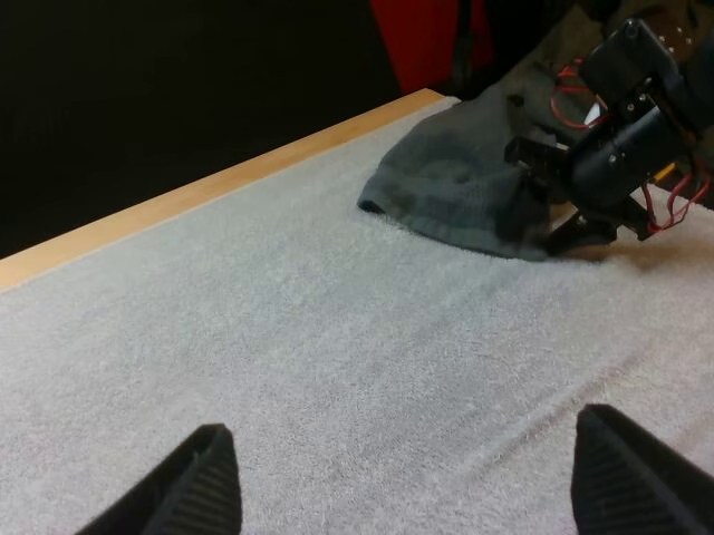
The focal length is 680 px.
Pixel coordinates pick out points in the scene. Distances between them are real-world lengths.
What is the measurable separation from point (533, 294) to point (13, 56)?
547mm

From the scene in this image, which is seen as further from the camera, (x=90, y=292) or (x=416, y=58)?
(x=416, y=58)

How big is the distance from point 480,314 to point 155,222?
13.46 inches

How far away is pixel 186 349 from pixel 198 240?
148mm

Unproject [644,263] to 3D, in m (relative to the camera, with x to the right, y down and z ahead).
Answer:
(0.250, -0.015, 0.633)

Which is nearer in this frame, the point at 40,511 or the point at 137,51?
the point at 40,511

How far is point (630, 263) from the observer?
2.080 feet

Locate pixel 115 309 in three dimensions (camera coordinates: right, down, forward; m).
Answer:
(-0.225, 0.025, 0.596)

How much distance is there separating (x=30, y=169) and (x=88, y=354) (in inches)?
10.67

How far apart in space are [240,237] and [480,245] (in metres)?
0.234

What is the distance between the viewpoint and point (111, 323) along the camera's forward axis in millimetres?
582

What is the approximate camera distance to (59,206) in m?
0.747

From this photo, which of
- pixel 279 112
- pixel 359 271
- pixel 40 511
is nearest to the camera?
pixel 40 511

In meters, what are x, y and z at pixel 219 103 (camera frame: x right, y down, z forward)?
(-0.186, -0.213, 0.822)

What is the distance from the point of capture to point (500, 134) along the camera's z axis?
753 millimetres

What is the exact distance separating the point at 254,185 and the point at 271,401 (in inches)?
11.94

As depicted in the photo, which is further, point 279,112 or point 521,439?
point 279,112

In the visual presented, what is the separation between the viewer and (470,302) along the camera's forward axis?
59.5 cm

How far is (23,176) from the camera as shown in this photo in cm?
71.7

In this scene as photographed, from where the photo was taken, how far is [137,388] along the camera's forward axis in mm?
527

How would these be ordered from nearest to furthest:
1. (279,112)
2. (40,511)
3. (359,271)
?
(40,511) < (359,271) < (279,112)

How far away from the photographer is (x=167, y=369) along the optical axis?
54.2cm

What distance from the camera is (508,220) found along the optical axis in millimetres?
660
